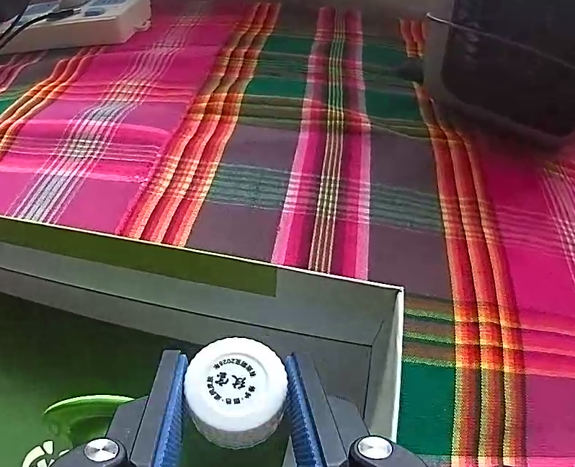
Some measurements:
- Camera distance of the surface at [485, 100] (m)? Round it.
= 0.24
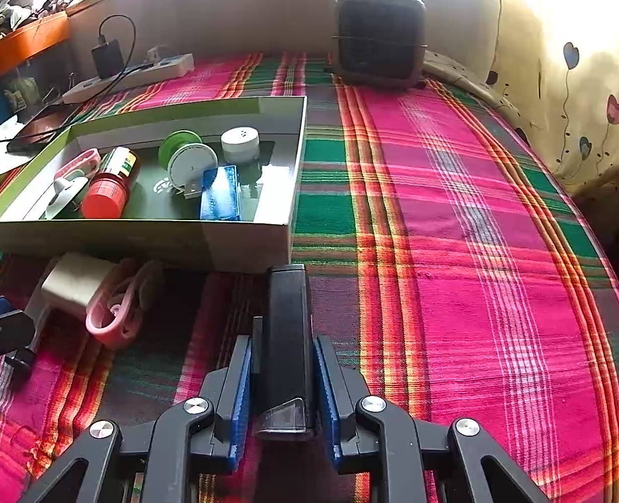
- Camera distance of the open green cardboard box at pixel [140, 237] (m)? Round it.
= 0.14
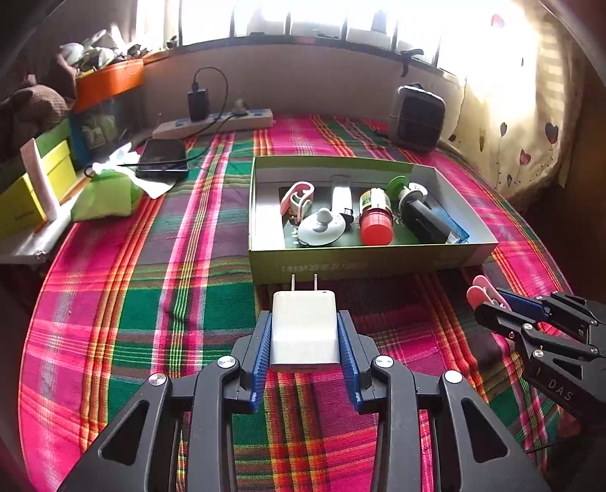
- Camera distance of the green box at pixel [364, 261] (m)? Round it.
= 0.16
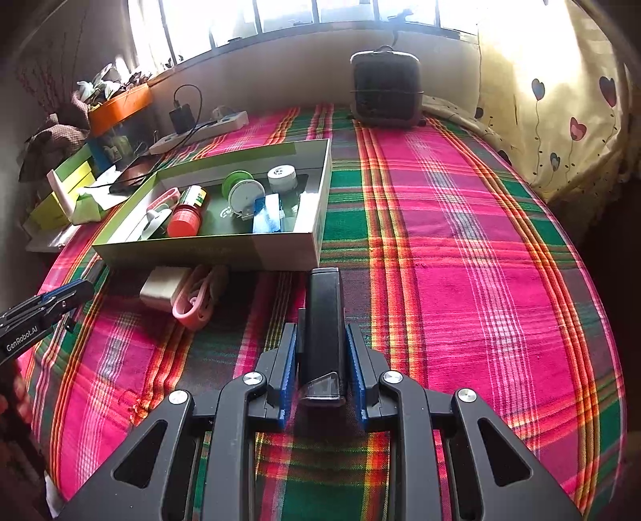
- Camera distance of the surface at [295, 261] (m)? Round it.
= 0.16
